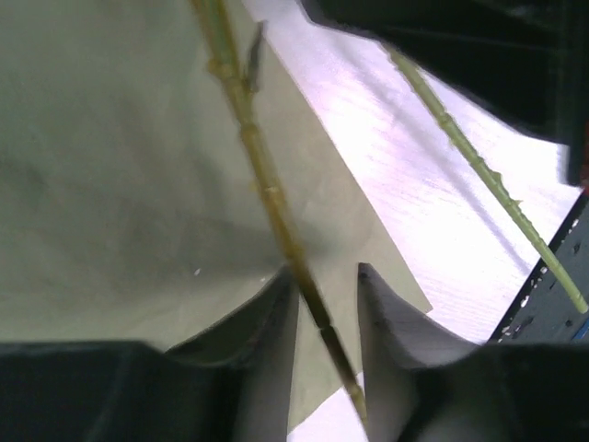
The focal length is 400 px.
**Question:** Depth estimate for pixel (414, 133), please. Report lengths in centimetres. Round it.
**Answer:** 15 centimeters.

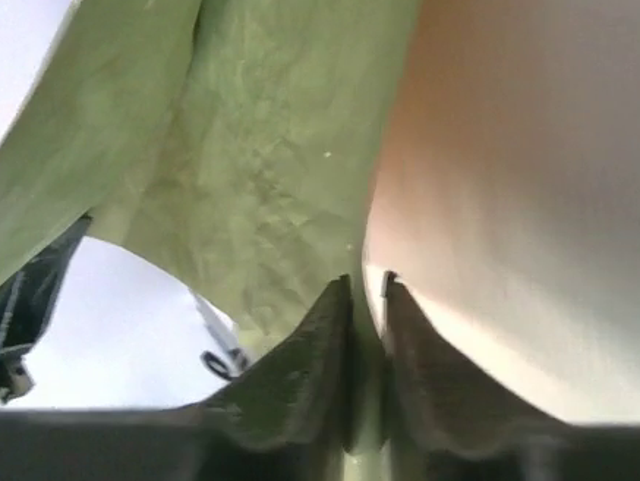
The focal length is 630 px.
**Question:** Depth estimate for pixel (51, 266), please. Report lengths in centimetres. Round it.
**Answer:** 33 centimeters.

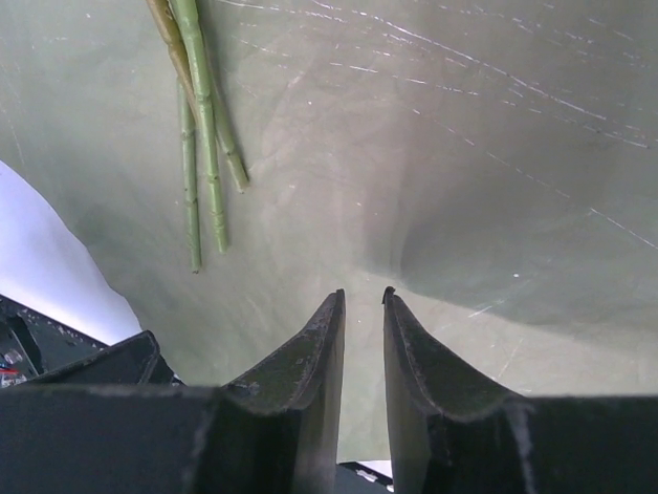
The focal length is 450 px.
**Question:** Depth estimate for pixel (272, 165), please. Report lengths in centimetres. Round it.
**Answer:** 16 centimeters.

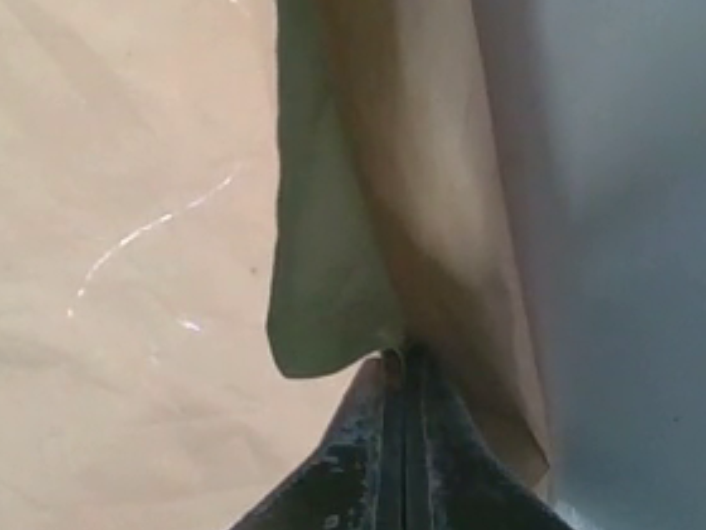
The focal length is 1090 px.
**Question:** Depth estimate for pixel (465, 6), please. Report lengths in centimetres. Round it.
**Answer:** 12 centimeters.

